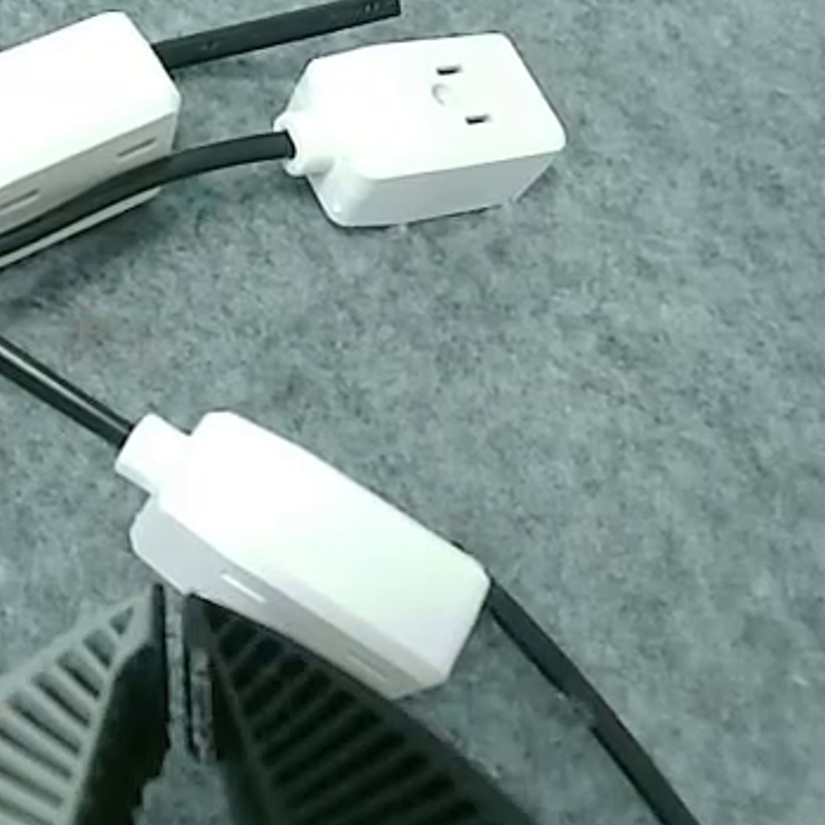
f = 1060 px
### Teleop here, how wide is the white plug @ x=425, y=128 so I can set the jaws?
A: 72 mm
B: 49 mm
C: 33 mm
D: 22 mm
C: 33 mm

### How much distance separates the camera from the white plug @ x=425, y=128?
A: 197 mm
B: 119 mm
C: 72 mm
A: 197 mm

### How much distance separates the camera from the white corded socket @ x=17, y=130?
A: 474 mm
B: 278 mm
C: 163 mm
C: 163 mm

